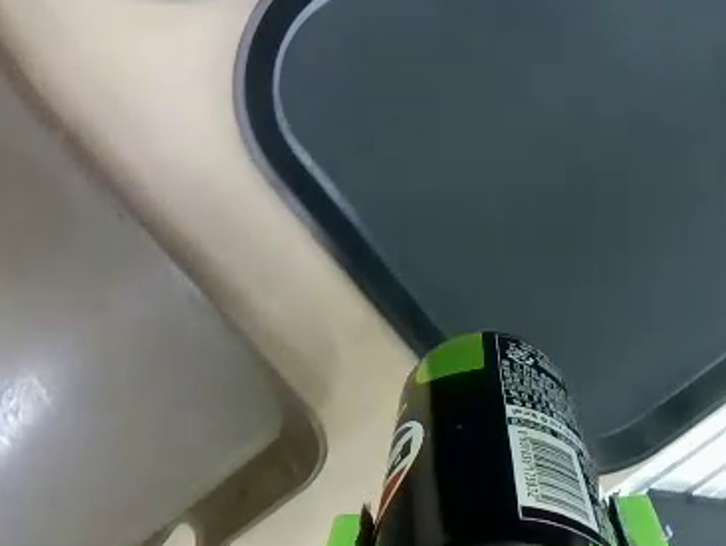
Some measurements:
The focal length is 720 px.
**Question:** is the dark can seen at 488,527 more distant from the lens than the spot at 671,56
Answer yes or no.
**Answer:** no

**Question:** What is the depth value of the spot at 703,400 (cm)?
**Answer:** 31.4

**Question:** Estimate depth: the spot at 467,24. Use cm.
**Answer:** 27.8

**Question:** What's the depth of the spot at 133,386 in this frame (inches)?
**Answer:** 13.0

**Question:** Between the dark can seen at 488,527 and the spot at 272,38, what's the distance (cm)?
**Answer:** 22.7

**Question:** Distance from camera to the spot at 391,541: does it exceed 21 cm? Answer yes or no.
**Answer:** no

